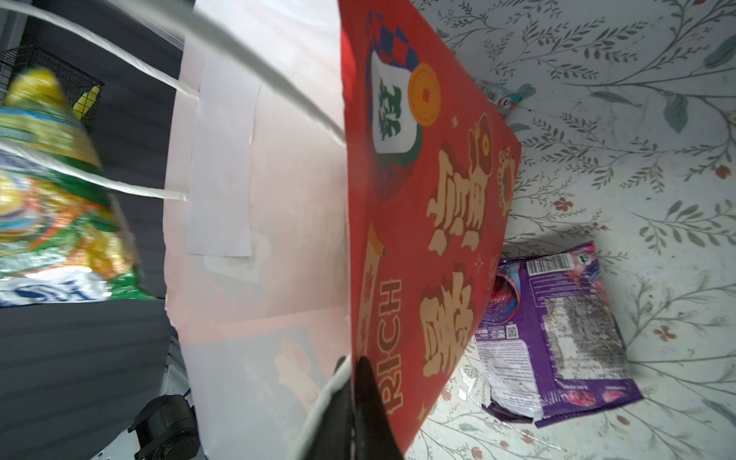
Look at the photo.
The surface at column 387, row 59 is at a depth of 0.065 meters.
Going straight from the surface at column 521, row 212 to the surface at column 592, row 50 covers 0.178 meters.
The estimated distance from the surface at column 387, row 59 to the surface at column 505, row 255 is 0.292 meters.
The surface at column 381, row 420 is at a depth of 0.066 meters.
